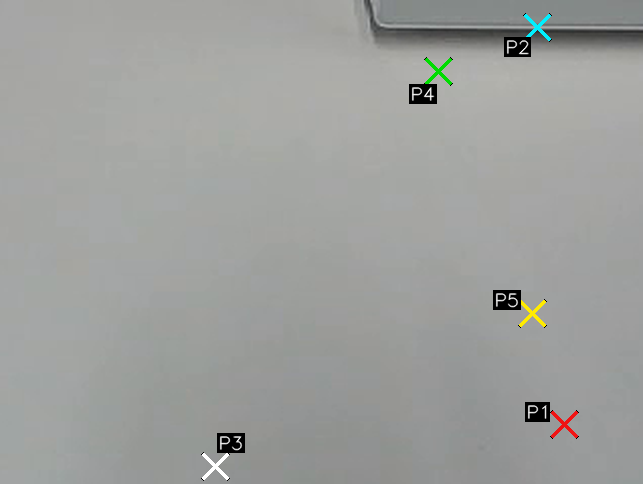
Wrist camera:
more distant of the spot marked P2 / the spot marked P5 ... the spot marked P2
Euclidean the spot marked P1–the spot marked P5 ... 1.9 inches
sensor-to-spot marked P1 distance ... 15.5 inches
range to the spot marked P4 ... 19.8 inches
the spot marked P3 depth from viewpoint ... 14.7 inches
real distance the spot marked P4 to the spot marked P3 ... 9.2 inches
